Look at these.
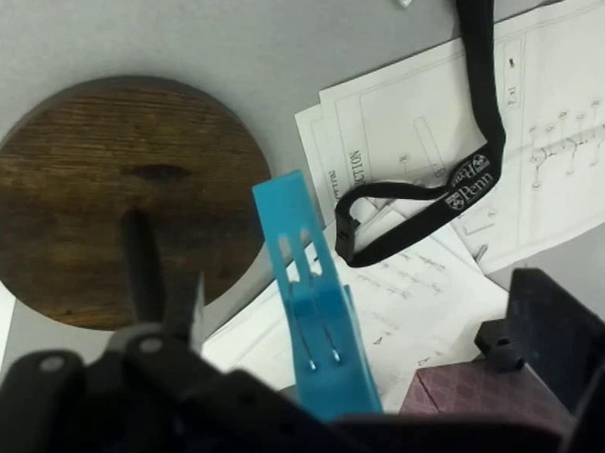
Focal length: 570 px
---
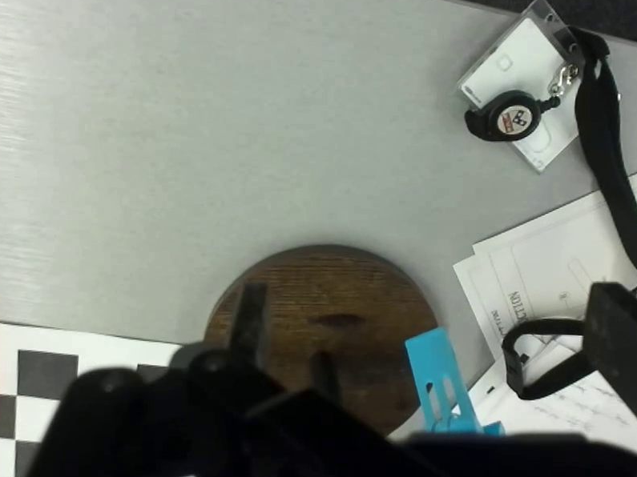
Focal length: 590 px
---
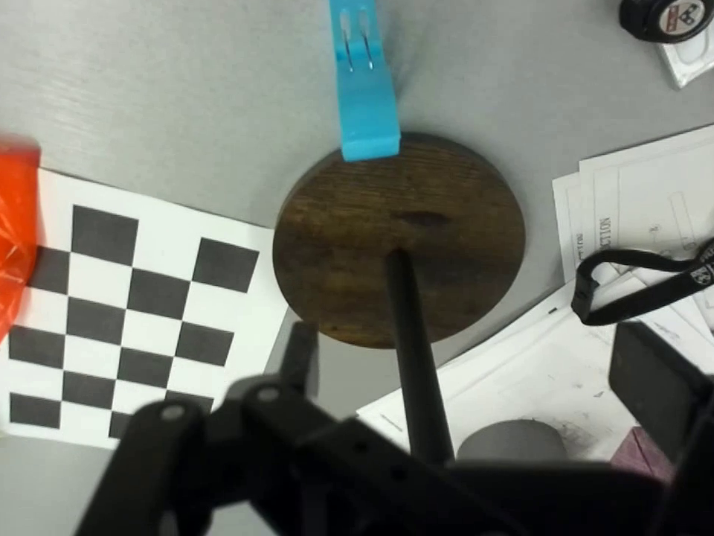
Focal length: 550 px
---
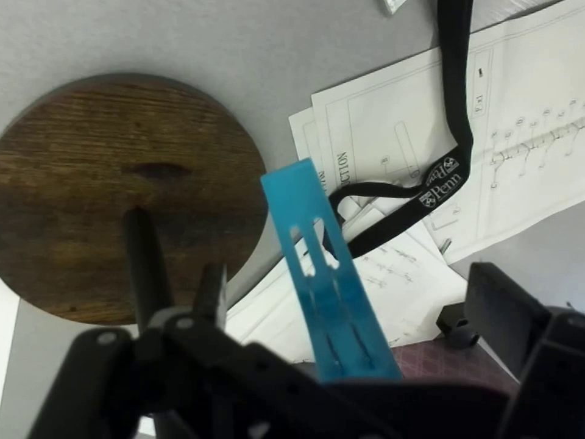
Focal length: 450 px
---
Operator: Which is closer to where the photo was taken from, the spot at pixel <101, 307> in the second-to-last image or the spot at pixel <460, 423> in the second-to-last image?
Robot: the spot at pixel <101, 307> in the second-to-last image
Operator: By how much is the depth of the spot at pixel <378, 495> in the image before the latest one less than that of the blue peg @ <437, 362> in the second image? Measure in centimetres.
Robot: 21.0 centimetres
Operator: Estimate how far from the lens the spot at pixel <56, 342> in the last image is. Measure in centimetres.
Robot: approximately 30.3 centimetres
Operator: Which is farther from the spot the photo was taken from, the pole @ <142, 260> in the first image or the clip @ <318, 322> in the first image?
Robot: the pole
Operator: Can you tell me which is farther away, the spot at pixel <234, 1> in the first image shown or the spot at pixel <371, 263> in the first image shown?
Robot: the spot at pixel <371, 263> in the first image shown
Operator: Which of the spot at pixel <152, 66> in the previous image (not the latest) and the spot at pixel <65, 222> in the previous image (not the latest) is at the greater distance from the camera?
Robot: the spot at pixel <65, 222> in the previous image (not the latest)
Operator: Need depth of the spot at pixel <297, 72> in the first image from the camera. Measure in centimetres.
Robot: approximately 32.2 centimetres
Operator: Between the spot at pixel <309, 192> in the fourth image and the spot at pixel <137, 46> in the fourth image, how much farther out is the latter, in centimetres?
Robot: approximately 5.8 centimetres
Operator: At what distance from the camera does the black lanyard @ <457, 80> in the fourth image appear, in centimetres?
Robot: approximately 31.1 centimetres
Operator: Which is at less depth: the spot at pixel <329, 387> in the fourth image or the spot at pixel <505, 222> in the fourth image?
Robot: the spot at pixel <329, 387> in the fourth image
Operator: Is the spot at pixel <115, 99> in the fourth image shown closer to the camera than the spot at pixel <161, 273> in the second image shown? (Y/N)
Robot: Y
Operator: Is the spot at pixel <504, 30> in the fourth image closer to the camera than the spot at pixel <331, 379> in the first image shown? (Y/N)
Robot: N
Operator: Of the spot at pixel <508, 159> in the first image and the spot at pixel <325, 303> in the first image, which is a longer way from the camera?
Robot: the spot at pixel <508, 159> in the first image
